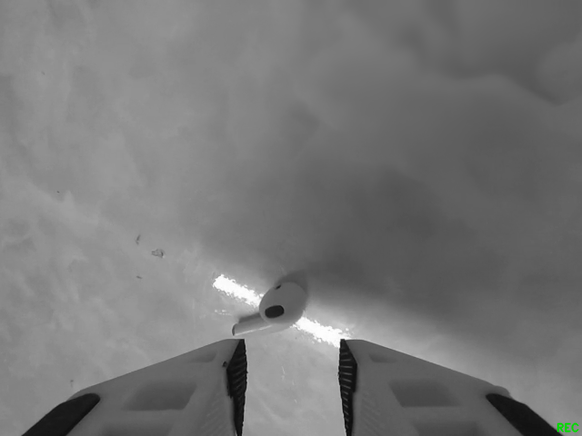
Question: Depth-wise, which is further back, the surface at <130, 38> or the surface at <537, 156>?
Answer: the surface at <130, 38>

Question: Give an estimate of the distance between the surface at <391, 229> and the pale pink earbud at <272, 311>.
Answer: 0.045 metres

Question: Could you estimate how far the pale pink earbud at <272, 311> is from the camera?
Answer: 0.110 metres

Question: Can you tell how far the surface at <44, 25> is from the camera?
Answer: 0.130 metres

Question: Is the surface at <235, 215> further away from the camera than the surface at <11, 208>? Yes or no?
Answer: no

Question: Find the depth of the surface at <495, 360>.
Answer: 0.109 metres

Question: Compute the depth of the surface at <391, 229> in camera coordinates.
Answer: 0.111 metres

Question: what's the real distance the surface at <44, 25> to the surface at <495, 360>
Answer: 0.193 metres

